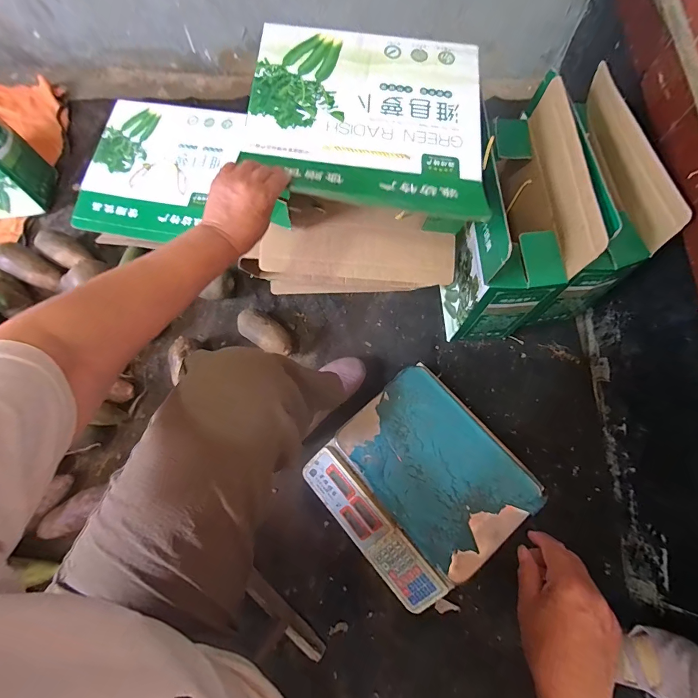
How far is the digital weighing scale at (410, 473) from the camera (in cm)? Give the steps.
Endpoints: (349, 418), (488, 560)
Real size ≈ 38.1 cm
Size in the image = √((488 - 349)² + (560 - 418)²) = 199 px
Focal length ≈ 370 px
Distance = focal length × real size / size in the image = 370 × 38.1 / 199 = 70.8 cm
